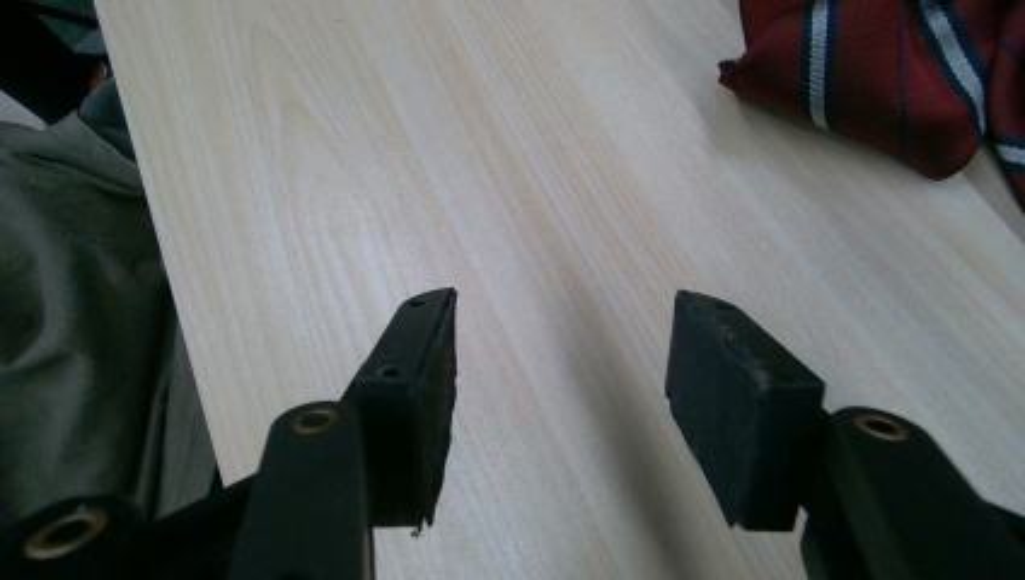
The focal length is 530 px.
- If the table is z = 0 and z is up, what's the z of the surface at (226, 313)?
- 0.0 centimeters
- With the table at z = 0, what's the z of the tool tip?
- 4.2 centimeters
